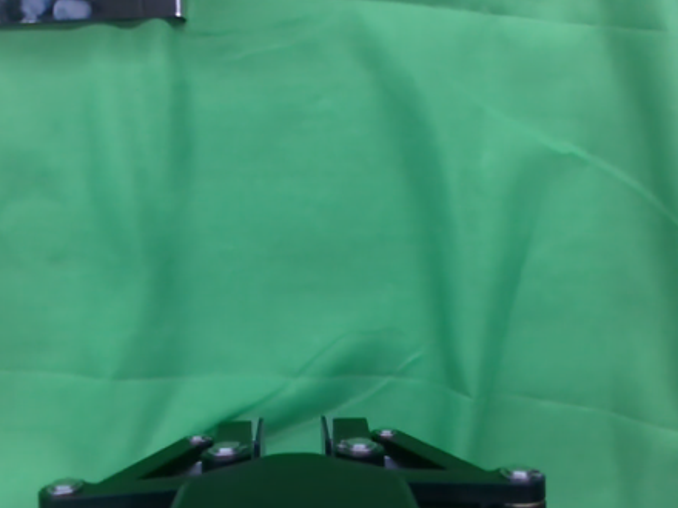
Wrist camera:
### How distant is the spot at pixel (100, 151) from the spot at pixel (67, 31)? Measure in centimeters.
5.6 cm.

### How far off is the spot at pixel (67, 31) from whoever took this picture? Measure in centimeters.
31.3 cm.

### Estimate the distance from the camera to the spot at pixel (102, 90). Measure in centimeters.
31.7 cm.

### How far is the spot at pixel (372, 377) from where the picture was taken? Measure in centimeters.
33.5 cm.

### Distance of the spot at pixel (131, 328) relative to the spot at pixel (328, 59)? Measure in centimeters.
15.7 cm.

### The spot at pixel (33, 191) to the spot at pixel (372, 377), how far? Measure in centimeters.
18.2 cm.

